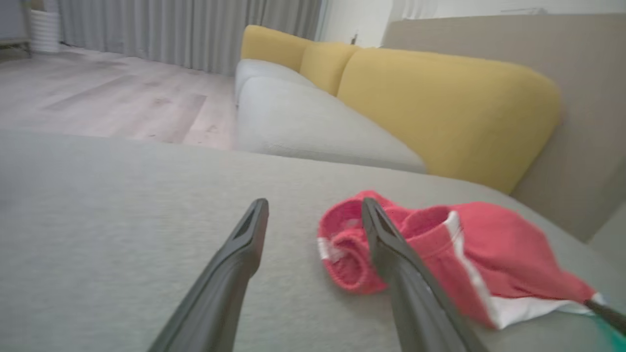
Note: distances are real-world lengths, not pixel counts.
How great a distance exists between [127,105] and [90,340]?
1.767 meters

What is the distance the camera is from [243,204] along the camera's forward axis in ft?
0.844

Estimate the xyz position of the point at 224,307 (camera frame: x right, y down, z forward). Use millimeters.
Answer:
(-23, 31, 61)

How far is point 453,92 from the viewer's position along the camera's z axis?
74.1cm

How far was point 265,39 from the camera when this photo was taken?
240.9 centimetres

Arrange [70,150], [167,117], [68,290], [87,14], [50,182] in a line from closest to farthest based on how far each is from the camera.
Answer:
[68,290] → [50,182] → [70,150] → [167,117] → [87,14]

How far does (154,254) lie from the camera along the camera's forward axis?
18.1 centimetres

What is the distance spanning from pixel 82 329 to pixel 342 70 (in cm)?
171.6

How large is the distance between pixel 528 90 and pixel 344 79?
1.080m

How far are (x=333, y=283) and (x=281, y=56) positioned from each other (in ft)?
8.979

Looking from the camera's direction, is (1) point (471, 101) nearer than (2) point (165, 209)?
No

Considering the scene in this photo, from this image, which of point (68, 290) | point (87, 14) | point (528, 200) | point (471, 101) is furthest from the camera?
point (87, 14)

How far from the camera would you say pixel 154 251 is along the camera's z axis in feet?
0.601

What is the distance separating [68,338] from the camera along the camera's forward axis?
124 mm

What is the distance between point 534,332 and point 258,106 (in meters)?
0.839

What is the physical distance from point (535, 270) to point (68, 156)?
1.717 feet

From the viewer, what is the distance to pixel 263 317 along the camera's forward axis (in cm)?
16.3

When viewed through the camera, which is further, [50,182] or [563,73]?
[563,73]

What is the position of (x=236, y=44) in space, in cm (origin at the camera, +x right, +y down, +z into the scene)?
(-99.6, -186.9, 308.5)

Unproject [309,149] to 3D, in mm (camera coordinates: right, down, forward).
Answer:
(-10, -93, 603)

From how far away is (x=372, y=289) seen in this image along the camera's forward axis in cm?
19.5

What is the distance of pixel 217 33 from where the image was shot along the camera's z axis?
2.973m

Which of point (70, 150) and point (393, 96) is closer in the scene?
point (70, 150)
